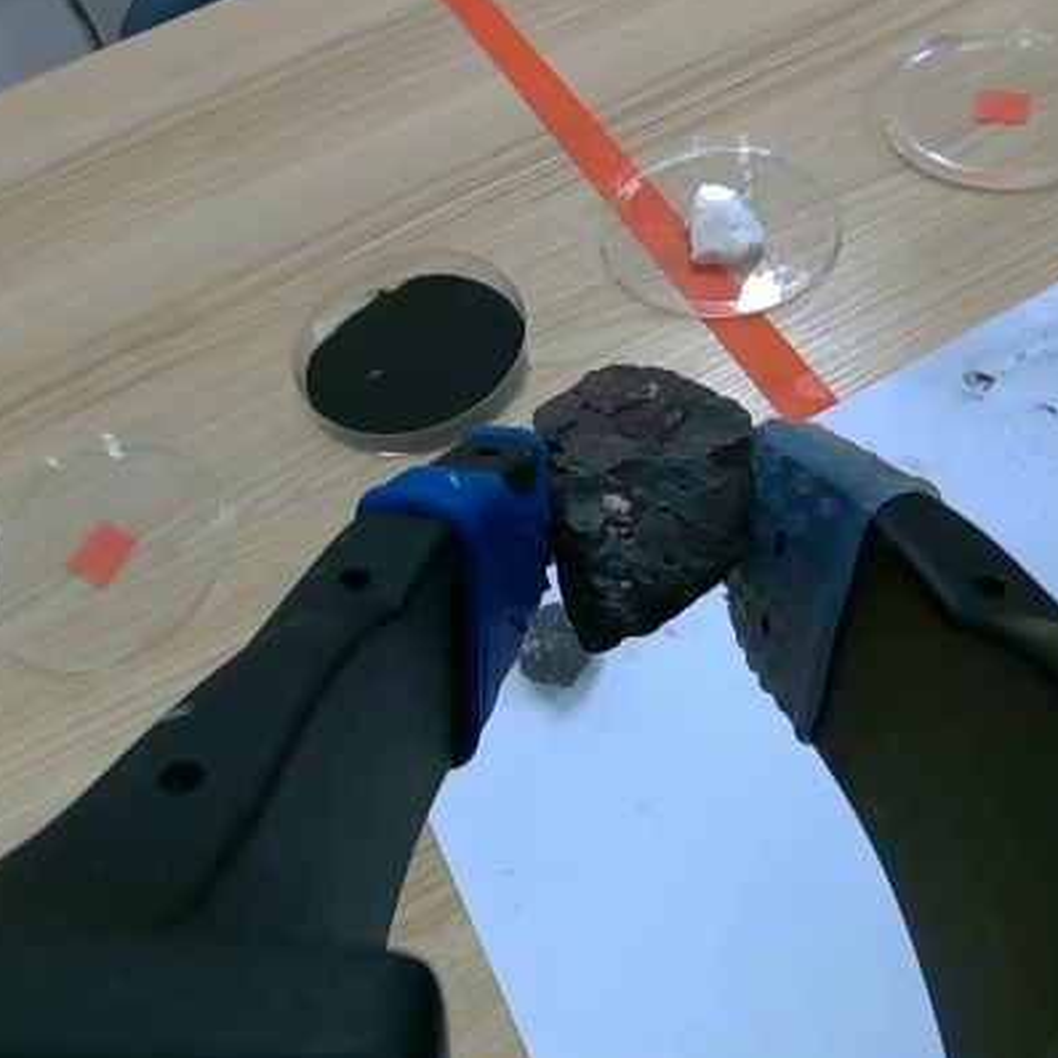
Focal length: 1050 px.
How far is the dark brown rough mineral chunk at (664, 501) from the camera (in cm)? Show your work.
Real size ≈ 2.5 cm
Edge pixels: (551, 516), (749, 490)
Size in pixels = √((749 − 551)² + (516 − 490)²) = 200 px
Depth = focal length × real size / size in pixels = 1050 × 2.5 / 200 = 13.1 cm
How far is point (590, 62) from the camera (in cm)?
47.2
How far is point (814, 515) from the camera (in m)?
0.115
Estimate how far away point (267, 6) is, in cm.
53.3
